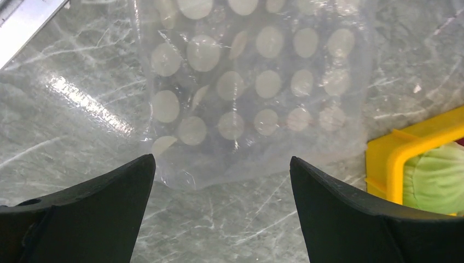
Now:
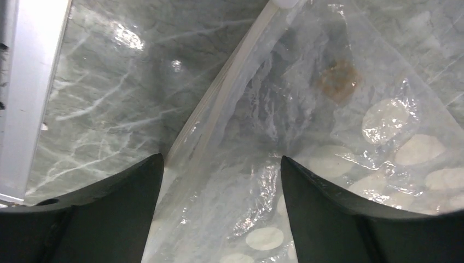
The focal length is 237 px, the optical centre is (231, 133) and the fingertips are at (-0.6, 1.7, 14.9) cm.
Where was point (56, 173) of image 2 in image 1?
[51, 52]
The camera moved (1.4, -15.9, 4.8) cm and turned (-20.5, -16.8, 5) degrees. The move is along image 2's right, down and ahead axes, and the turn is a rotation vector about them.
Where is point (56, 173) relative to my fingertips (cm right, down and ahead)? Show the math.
In image 1: (51, 52)
Lens distortion: small
With the camera's turn undone = (51, 52) rotated by (20.5, 16.8, -5) degrees = (113, -20)
Disparity in y = -20 - 173 = -193 px
Pixels from centre = -20 - 133 = -153 px
Depth = (focal length * move down - pixels from centre * move ahead) / disparity = (237 * (-15.9) - (-153) * 4.8) / (-193) = (-3768.3 - (-734.4)) / (-193) = -3033.9 / (-193) = 15.7 cm
Right of the camera: about -11.8 cm
Down from the camera: about 2.8 cm
Offset = (right, down, depth) - fingertips = (-11.8, 2.8, 15.7) - (-0.6, 1.7, 14.9) = (-11.2, 1.1, 0.8) cm
Would closing now pinch that exact spot? no
